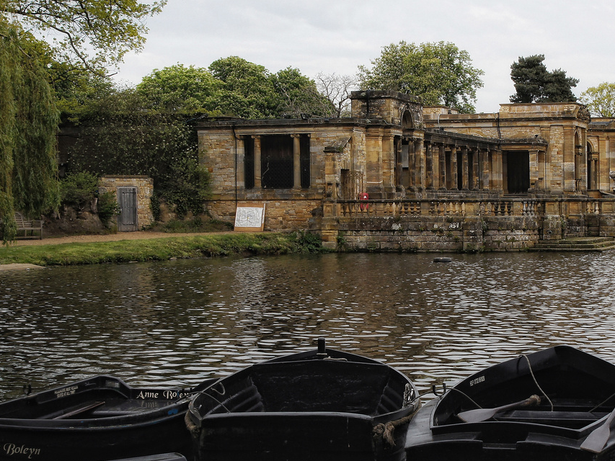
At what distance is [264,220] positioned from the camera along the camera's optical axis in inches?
1584

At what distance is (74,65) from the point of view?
108 ft

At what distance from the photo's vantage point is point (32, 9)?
29.3 metres

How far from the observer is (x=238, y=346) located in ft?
47.9

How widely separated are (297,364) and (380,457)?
1.98 m

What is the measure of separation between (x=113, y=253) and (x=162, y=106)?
1651 cm

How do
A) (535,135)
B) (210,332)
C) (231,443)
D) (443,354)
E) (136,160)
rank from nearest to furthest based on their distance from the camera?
(231,443), (443,354), (210,332), (136,160), (535,135)

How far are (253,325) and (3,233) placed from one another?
338 inches

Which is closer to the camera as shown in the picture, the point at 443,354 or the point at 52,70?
the point at 443,354

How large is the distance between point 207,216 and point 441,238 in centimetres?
1115

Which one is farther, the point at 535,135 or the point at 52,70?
the point at 535,135

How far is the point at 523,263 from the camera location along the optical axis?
29.2m

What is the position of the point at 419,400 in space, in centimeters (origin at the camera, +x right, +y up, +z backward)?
(101, -154, -823)

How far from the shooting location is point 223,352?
1407 centimetres

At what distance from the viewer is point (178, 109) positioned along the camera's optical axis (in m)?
45.5

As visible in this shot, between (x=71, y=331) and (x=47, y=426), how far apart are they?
849 cm

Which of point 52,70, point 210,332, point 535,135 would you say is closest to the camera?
point 210,332

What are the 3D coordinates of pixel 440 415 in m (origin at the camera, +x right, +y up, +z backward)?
(1.17, -1.64, -8.03)

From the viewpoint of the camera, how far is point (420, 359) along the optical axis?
12981 mm

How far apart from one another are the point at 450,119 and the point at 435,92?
44.7 feet

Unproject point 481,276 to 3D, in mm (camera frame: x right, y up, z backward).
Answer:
(4861, -1271, -25373)

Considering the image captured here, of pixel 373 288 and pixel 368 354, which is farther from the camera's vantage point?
pixel 373 288

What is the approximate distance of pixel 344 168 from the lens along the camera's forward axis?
40.1m
